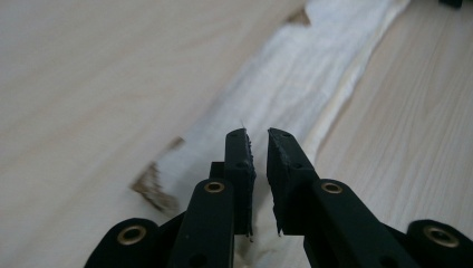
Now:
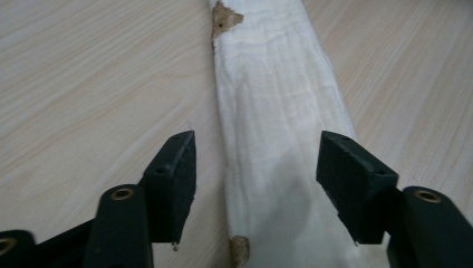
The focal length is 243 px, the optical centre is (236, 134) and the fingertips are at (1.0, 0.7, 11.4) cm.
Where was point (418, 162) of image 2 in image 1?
[354, 173]
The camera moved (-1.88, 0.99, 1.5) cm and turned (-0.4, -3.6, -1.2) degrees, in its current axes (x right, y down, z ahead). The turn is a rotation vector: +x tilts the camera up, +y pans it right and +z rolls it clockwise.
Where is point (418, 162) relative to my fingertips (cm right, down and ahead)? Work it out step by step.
In image 1: (354, 173)
Lens distortion: small
With the camera's turn undone = (354, 173) rotated by (0.4, 3.6, 1.2) degrees = (372, 175)
Shift in x = 372 - 418 = -46 px
Pixels from centre = 372 - 236 = 136 px
Depth = (focal length · move right - pixels from centre · move ahead) / shift = (243 · (-1.88) - 136 · 1.5) / (-46) = (-456.84 - 204) / (-46) = -660.84 / (-46) = 14.4 cm
Right of the camera = (x - centre x) · depth / focal length = (418 - 236) · 14.4 / 243 = 10.8 cm
Down from the camera = (y - centre y) · depth / focal length = (162 - 134) · 14.4 / 243 = 1.7 cm
Offset = (right, down, depth) - fingertips = (10.8, 1.7, 14.4) - (1.0, 0.7, 11.4) = (9.8, 1.0, 3.0) cm
Between the fingers? no
